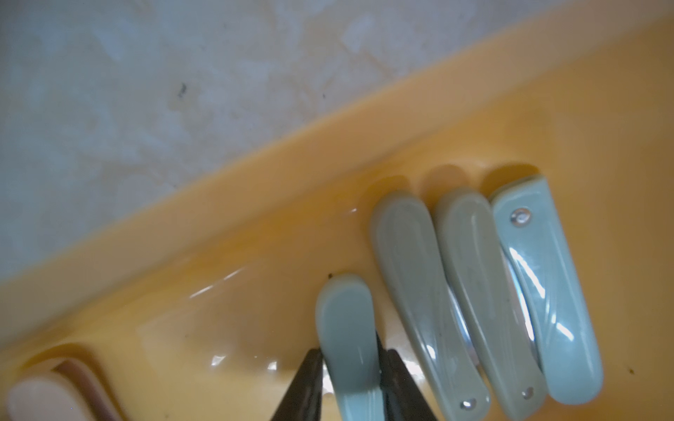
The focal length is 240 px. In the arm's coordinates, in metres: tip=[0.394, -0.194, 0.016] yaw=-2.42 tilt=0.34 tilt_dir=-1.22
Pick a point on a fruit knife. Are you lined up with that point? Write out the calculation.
Fruit knife: pixel (344, 313)
Where the gripper would land: (343, 352)
Offset right in the image ≈ -0.001 m
Offset up in the image ≈ 0.021 m
Image right, in the arm's axes = (cos(yaw), sin(yaw)) = (cos(-2.42), sin(-2.42)) = (-0.751, -0.661)
Image up, in the arm's axes = (-sin(yaw), cos(yaw)) = (0.661, -0.751)
Move = offset right × image right + offset up × image up = -0.001 × (-0.751, -0.661) + 0.021 × (0.661, -0.751) = (0.015, -0.015) m
Goal = tip + move = (0.394, -0.194) + (0.015, -0.015) = (0.409, -0.209) m
Distance to move = √(0.015² + (-0.015)²) = 0.021 m
Lined up (within 0.02 m)? 0.021 ≥ 0.02, so no
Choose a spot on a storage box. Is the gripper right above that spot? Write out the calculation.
Storage box: pixel (255, 218)
Where the gripper would land: (343, 352)
Offset right in the image ≈ -0.031 m
Offset up in the image ≈ 0.051 m
Image right, in the arm's axes = (cos(yaw), sin(yaw)) = (cos(-2.42), sin(-2.42)) = (-0.751, -0.661)
Image up, in the arm's axes = (-sin(yaw), cos(yaw)) = (0.661, -0.751)
Move = offset right × image right + offset up × image up = -0.031 × (-0.751, -0.661) + 0.051 × (0.661, -0.751) = (0.057, -0.018) m
Goal = tip + move = (0.394, -0.194) + (0.057, -0.018) = (0.451, -0.212) m
Distance to move = √(0.057² + (-0.018)²) = 0.060 m
Lined up (within 0.02 m)? 0.060 ≥ 0.02, so no
